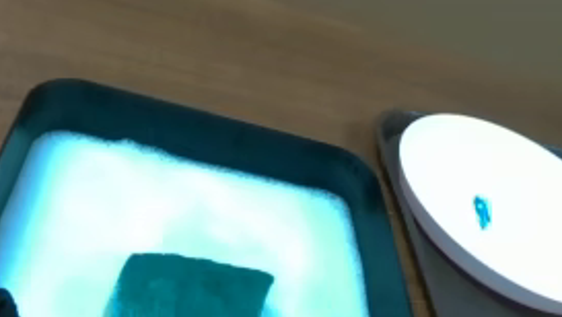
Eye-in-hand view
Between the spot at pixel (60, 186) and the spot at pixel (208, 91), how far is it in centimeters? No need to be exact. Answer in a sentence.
I get 14 centimetres.

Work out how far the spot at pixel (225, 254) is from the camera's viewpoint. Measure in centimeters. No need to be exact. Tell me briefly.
Approximately 34 centimetres.

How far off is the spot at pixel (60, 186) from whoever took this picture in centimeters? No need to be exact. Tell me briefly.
34 centimetres.

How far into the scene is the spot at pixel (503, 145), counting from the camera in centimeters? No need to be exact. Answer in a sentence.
It's roughly 51 centimetres from the lens.

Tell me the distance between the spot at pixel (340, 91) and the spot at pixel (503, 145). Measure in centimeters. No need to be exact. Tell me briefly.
13 centimetres or so.

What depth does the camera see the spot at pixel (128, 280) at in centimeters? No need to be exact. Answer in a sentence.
It's roughly 30 centimetres from the lens.

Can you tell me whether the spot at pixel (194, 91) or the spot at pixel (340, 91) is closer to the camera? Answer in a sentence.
Pretty sure it's the spot at pixel (194, 91).

